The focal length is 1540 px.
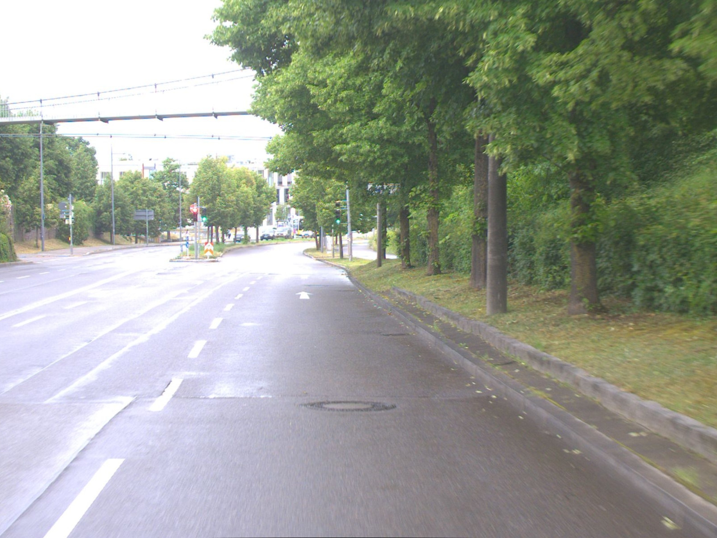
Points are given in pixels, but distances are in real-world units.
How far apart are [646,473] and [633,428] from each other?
185 centimetres

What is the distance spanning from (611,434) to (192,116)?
6050 cm

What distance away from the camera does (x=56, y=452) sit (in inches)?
428

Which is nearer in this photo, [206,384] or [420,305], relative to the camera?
[206,384]

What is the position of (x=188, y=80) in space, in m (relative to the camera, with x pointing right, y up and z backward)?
(-7.42, 8.20, -67.08)

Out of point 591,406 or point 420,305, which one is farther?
point 420,305

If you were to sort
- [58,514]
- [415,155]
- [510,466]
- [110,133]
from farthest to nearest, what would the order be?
[110,133] → [415,155] → [510,466] → [58,514]

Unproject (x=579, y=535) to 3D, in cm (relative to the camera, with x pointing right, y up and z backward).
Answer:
(115, -138, -801)

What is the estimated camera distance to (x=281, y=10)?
94.1ft

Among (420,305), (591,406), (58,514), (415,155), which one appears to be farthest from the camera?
(415,155)

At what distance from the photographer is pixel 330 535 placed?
7.94 meters

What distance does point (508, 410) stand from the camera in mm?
13631

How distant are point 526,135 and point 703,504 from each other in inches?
362

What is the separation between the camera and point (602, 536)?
7.95 metres

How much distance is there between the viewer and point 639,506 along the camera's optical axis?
8.79 m

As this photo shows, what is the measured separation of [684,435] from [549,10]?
8.17 m

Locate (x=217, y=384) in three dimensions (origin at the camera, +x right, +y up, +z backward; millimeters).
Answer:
(-1465, -1191, -15904)

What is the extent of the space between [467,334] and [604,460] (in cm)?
1094

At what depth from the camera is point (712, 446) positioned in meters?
9.48

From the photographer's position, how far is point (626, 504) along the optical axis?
9.01 meters

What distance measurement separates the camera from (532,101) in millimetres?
19502

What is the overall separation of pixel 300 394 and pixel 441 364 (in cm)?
388

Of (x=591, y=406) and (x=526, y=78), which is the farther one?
(x=526, y=78)
